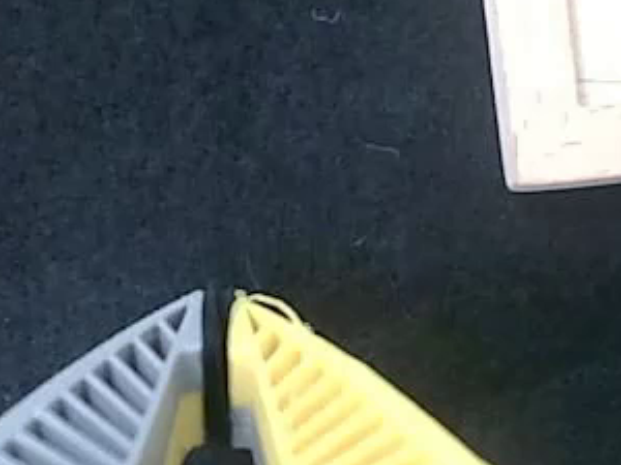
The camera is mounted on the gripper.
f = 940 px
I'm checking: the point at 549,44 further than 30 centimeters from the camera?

Nope

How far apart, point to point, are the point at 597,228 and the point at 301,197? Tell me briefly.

The distance from the point at 597,228 to the point at 301,197 is 4 centimeters.

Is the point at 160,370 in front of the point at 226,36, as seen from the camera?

Yep

